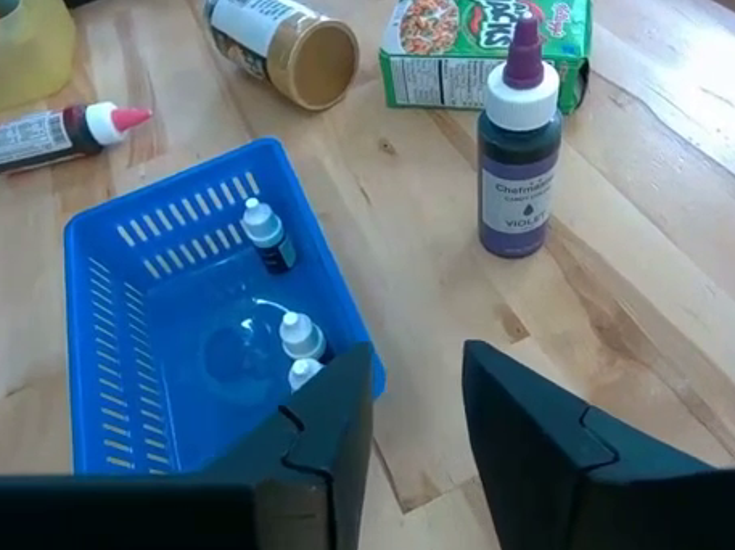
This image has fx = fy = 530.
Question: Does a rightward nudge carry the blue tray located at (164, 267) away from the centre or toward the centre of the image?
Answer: toward the centre

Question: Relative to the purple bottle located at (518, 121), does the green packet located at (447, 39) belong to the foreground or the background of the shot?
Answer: the background

